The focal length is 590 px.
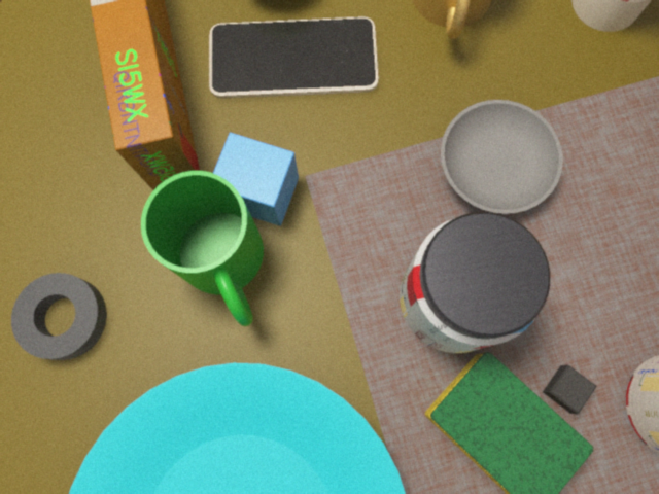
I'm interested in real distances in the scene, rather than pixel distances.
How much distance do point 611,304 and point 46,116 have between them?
490 mm

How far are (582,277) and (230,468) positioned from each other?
30.8 cm

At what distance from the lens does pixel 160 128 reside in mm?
400

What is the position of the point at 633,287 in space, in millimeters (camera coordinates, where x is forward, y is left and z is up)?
(463, -240, -32)

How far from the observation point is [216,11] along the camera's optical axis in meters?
0.526

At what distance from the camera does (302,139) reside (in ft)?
1.627

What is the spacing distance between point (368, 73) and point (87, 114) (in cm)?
24.3

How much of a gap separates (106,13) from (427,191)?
277mm

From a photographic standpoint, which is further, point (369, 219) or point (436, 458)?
point (369, 219)

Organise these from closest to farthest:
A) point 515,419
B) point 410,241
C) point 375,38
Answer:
1. point 515,419
2. point 410,241
3. point 375,38

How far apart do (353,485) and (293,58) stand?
347 mm

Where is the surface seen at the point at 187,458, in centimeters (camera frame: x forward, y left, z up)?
(43.3, 10.4, -15.6)

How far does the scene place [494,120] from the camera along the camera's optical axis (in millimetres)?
488

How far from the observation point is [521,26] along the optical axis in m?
0.518

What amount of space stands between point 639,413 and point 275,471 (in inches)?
10.40

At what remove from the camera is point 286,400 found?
1.415 ft

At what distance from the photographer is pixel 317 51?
0.506 meters

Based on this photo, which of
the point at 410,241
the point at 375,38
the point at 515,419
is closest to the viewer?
the point at 515,419

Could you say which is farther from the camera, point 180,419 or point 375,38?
point 375,38

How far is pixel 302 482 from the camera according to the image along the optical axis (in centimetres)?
42.9

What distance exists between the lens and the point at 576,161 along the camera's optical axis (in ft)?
1.602

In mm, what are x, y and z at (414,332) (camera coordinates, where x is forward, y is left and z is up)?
(447, -65, -65)

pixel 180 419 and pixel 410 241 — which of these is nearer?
pixel 180 419
